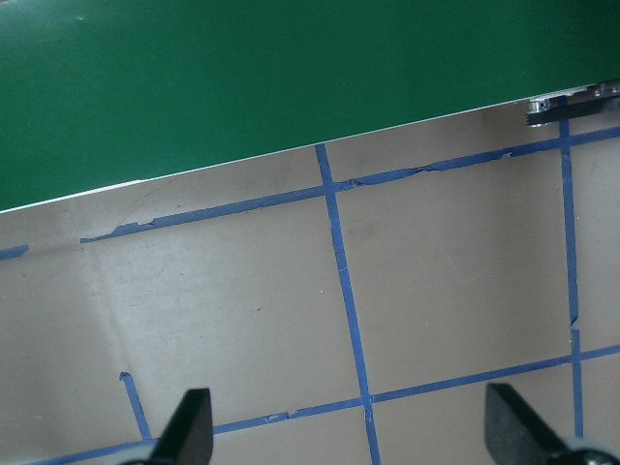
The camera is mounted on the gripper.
distance from camera to the spot at (359, 418)?
1. 131 inches
2. 20 inches
3. 70 inches
4. 37 inches

2

quick check: the spot at (427, 418) or the spot at (60, 35) closer to cam?
1. the spot at (60, 35)
2. the spot at (427, 418)

1

Looking at this photo, would you say the spot at (501, 291) is nearer to the camera than the spot at (376, 83)?
1. Yes
2. No

2

Distance of the spot at (536, 15) from the lens?
1. 14 inches
2. 28 inches
3. 55 inches
4. 7 inches

1

What distance is the spot at (121, 90) from the camera at?
1. 29 inches
2. 14 inches

2

Estimate, in the real 3D scene, the distance from the spot at (501, 291) to the spot at (60, 35).
1. 12 inches
2. 7 inches
3. 18 inches

3

